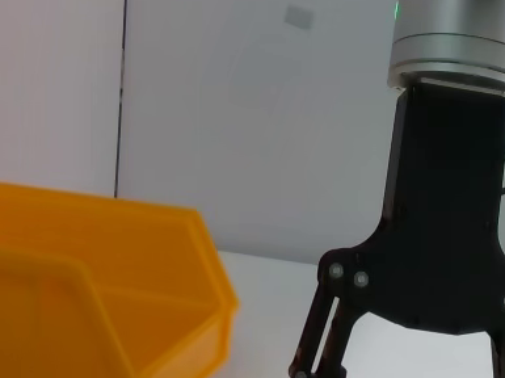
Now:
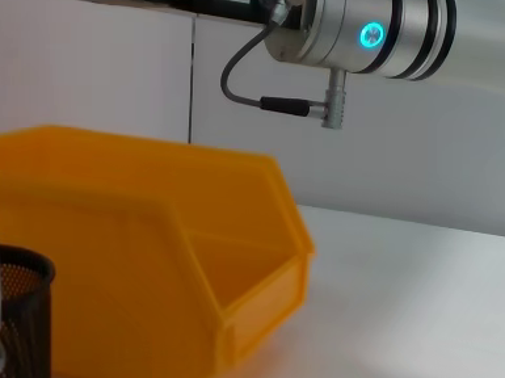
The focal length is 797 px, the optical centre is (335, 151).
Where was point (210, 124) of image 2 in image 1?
[137, 169]
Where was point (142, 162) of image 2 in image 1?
[60, 215]
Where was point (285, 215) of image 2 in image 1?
[207, 271]
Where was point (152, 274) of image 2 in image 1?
[64, 338]
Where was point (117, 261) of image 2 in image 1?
[27, 325]
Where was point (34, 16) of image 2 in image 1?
out of view
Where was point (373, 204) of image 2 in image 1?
[303, 250]
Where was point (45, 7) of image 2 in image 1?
out of view
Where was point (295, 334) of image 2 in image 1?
out of view
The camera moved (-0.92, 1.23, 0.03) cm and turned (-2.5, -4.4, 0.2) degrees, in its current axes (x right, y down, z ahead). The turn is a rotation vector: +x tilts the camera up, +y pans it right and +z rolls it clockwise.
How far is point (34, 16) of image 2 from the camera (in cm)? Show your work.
In image 1: out of view, so can't triangulate
Estimated depth ≈ 64.6 cm
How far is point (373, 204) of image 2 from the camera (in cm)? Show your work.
In image 1: (303, 250)
Lens distortion: small
Corrected for the turn = (303, 250) rotated by (2.5, 4.4, -0.2) degrees = (365, 215)
Shift in y = 215 - 204 = 11 px
Pixels from centre = 215 - 151 = 64 px
Depth = (focal length · move down - pixels from centre · move ahead) / shift = (797 · 1.23 - 64 · 0.03) / 11 = (980.31 - 1.92) / 11 = 978.39 / 11 = 88.9 cm
